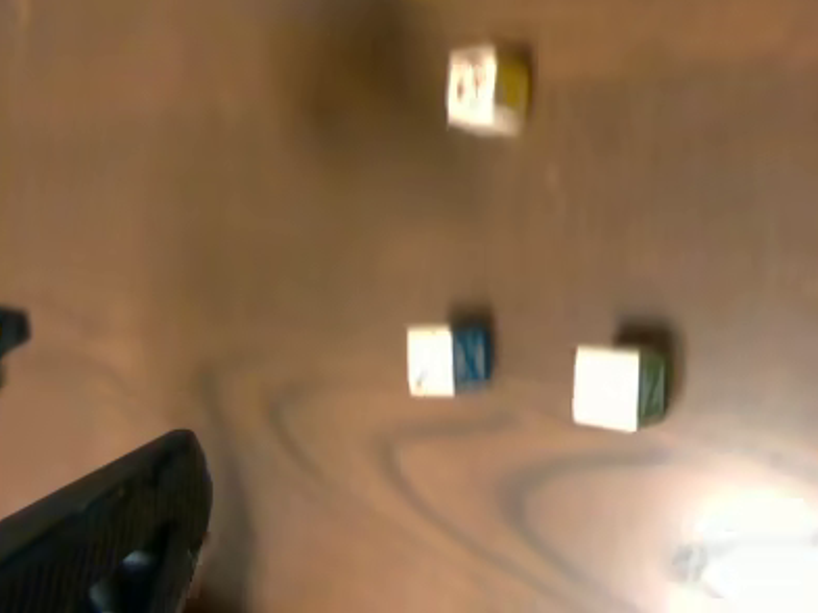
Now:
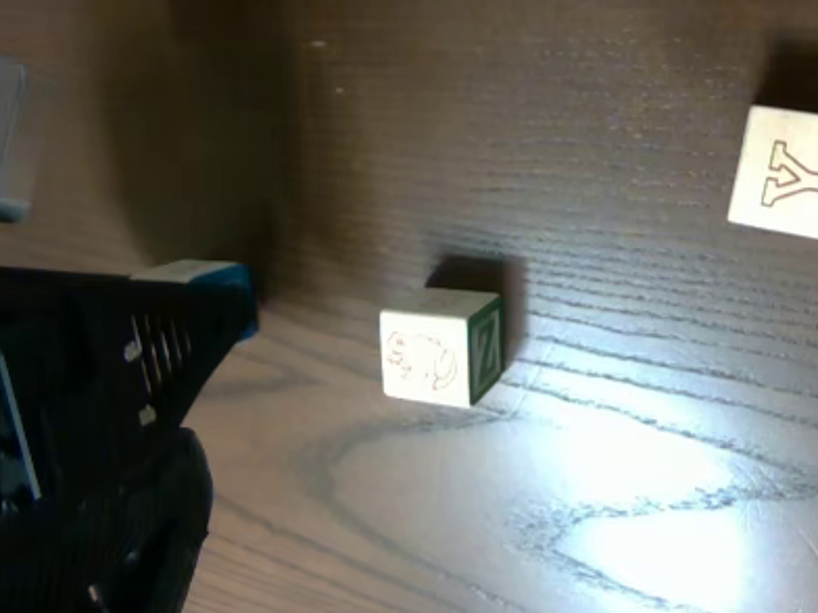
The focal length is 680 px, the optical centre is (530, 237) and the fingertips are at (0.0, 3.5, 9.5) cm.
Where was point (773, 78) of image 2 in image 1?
out of view
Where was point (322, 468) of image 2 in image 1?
[518, 497]
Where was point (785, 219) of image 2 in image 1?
out of view
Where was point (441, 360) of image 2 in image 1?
[616, 390]
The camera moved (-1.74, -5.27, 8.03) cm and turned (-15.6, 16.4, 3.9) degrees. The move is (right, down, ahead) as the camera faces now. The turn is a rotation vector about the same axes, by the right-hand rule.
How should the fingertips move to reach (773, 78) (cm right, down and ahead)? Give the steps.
In image 1: out of view, so can't triangulate
Depth ≈ 19.1 cm
Right of the camera = (x - centre x) * depth / focal length = (773 - 530) * 19.1 / 680 = 6.8 cm
Down from the camera = (y - centre y) * depth / focal length = (78 - 237) * 19.1 / 680 = -4.5 cm
Offset = (right, down, depth) - fingertips = (6.8, -4.5, 19.1) - (0.0, 3.5, 9.5) = (6.8, -8.0, 9.6) cm
Between the fingers? no
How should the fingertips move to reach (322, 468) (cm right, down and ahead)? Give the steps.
In image 1: (518, 497)
Lens distortion: small
Corrected for the turn = (518, 497) rotated by (15.6, -16.4, -3.9) degrees = (335, 313)
Shift in y = 313 - 468 = -155 px
Pixels from centre = 313 - 237 = 76 px
Depth = (focal length * move down - pixels from centre * move ahead) / shift = (680 * (-5.27) - 76 * 8.03) / (-155) = (-3583.6 - 610.28) / (-155) = -4193.88 / (-155) = 27.1 cm
Right of the camera = (x - centre x) * depth / focal length = (322 - 530) * 27.1 / 680 = -8.3 cm
Down from the camera = (y - centre y) * depth / focal length = (468 - 237) * 27.1 / 680 = 9.2 cm
Offset = (right, down, depth) - fingertips = (-8.3, 9.2, 27.1) - (0.0, 3.5, 9.5) = (-8.3, 5.7, 17.6) cm
Between the fingers? no
